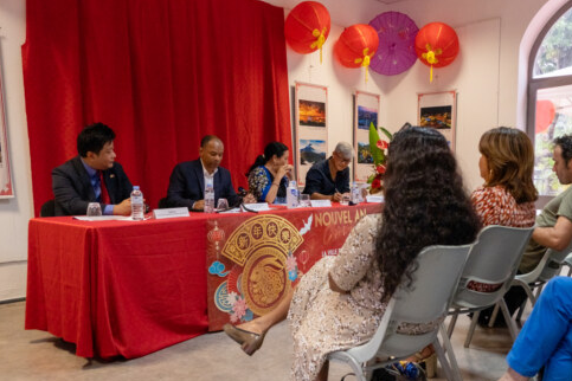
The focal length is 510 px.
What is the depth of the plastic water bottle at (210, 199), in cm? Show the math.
Endpoints: (209, 182), (209, 212)
True size ≈ 20.1 cm
Apparent size = 212 - 182 = 30 px
Depth = focal length * true size / apparent size = 510 * 20.1 / 30 = 341.7 cm
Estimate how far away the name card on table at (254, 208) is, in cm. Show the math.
Endpoints: (243, 208), (268, 206)
True size ≈ 17.2 cm
Apparent size = sqrt((268 - 243)^2 + (208 - 206)^2) = 25 px
Depth = focal length * true size / apparent size = 510 * 17.2 / 25 = 350.9 cm
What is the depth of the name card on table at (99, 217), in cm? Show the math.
Endpoints: (75, 218), (132, 217)
True size ≈ 32.5 cm
Apparent size = sqrt((132 - 75)^2 + (218 - 217)^2) = 57 px
Depth = focal length * true size / apparent size = 510 * 32.5 / 57 = 290.8 cm
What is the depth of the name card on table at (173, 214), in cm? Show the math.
Endpoints: (153, 214), (189, 211)
True size ≈ 21.3 cm
Apparent size = sqrt((189 - 153)^2 + (214 - 211)^2) = 36 px
Depth = focal length * true size / apparent size = 510 * 21.3 / 36 = 301.8 cm
